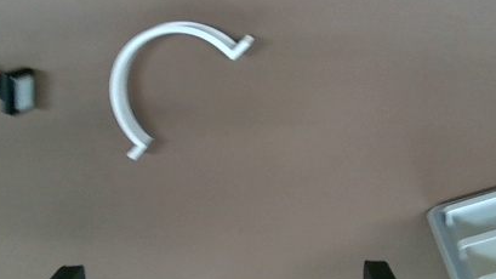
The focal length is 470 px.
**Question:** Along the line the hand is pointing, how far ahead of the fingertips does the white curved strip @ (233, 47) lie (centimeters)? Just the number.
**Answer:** 33.7

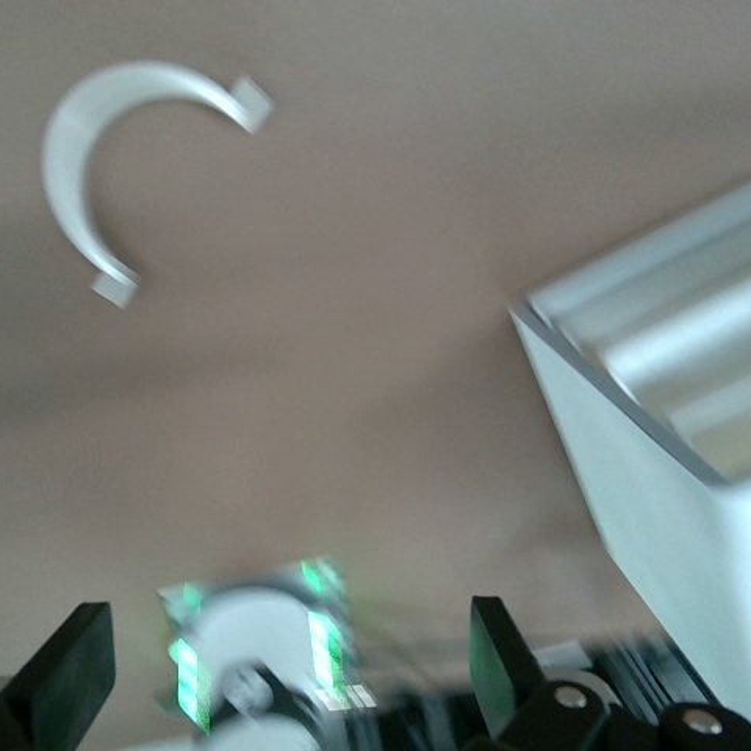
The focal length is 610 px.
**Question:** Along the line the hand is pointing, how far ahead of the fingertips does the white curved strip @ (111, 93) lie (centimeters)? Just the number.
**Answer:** 28.5

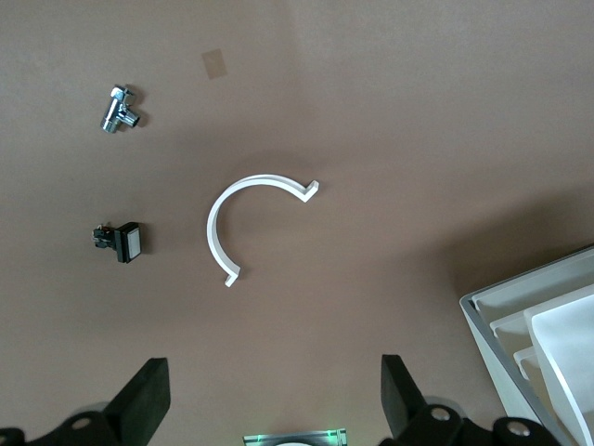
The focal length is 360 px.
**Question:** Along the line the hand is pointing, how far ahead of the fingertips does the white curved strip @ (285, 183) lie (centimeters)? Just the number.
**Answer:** 31.1

